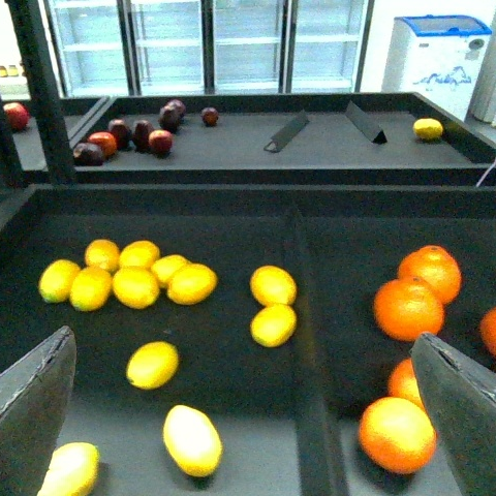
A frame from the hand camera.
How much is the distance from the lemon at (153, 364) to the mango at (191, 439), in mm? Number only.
134

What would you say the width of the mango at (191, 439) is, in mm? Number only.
58

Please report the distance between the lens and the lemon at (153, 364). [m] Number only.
0.562

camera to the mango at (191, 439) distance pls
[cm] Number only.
45.4

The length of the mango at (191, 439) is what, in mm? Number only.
84

